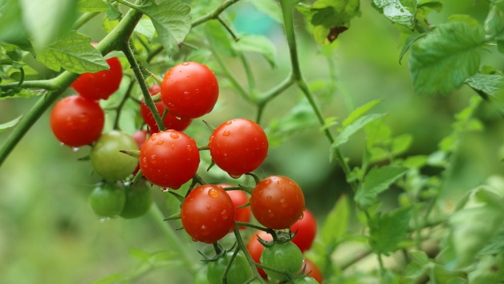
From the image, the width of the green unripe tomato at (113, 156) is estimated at 26 mm.
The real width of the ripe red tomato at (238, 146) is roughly 28 mm.
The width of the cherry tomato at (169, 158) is 27 mm.
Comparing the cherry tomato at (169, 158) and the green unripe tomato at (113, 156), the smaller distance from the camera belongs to the cherry tomato.
